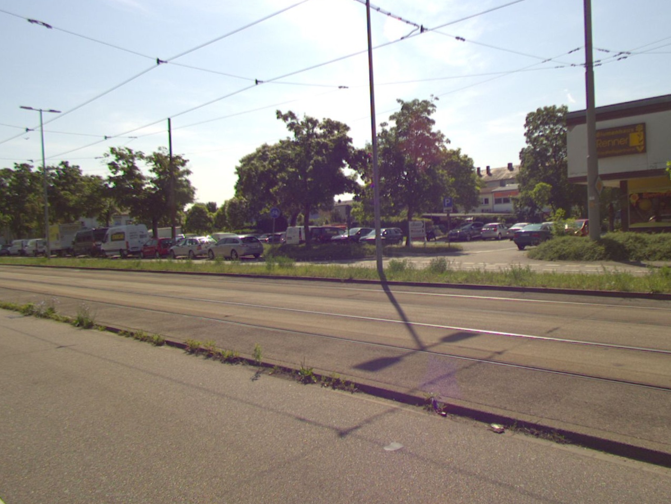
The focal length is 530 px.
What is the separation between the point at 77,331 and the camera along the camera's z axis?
971 cm

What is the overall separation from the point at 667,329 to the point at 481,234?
132 ft

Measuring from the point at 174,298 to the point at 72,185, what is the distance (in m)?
52.6

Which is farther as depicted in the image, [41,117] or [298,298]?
[41,117]

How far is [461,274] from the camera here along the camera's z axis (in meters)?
13.7

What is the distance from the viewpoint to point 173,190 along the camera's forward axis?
4562cm

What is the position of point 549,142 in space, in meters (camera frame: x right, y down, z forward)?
(22.98, -11.38, 54.91)

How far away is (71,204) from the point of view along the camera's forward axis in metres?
53.9

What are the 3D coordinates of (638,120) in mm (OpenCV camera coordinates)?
(14754, -6191, 24568)

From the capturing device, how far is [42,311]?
469 inches

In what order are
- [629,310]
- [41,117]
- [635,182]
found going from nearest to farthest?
[629,310] < [635,182] < [41,117]

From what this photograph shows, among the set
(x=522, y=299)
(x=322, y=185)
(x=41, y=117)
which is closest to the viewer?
(x=522, y=299)

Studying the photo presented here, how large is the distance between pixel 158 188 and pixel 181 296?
33661 millimetres

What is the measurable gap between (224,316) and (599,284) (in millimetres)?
7475

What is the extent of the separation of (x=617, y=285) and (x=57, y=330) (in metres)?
10.5

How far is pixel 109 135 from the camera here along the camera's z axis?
21.6 metres

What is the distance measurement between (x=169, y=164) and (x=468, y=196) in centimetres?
2808

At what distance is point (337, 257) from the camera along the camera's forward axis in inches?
1119

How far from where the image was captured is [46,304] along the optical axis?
554 inches

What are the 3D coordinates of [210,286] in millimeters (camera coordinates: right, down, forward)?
(-3778, 1022, 16452)

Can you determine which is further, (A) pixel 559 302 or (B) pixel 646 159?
(B) pixel 646 159

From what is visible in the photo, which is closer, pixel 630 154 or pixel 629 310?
pixel 629 310

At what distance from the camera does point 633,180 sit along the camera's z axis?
87.7 feet
